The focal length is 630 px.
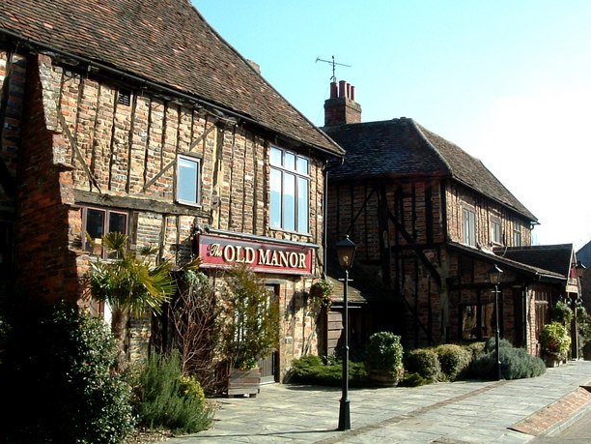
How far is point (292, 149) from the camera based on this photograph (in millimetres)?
16595

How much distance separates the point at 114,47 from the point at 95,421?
7.61m

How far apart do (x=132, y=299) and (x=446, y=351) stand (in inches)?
420

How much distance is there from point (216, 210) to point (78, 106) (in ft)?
12.4

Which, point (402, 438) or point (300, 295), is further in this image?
point (300, 295)

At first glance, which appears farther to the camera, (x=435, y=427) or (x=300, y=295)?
(x=300, y=295)

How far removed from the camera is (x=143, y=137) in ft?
40.7

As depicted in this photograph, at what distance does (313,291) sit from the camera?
54.2 ft

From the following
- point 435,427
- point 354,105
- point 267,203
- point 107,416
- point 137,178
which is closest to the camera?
point 107,416

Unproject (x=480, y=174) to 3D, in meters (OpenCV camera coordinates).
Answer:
(8.33, -2.13, 28.33)

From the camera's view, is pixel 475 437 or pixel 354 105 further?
pixel 354 105

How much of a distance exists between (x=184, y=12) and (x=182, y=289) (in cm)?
882

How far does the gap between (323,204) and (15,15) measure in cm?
937

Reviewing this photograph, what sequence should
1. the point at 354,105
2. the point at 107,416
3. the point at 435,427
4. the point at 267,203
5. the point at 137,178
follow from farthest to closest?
1. the point at 354,105
2. the point at 267,203
3. the point at 137,178
4. the point at 435,427
5. the point at 107,416

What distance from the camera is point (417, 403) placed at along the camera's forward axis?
1271cm

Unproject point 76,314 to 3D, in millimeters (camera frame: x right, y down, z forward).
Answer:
(-3019, 1280, 8727)

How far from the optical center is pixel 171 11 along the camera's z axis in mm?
16979

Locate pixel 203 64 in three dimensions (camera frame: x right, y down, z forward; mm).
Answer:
(-2305, -3935, 15776)

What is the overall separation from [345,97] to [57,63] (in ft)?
58.5

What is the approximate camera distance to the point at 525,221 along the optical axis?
102 feet

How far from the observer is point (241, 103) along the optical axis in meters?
15.4

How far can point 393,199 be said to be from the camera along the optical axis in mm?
22458

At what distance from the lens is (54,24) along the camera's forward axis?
12.0m
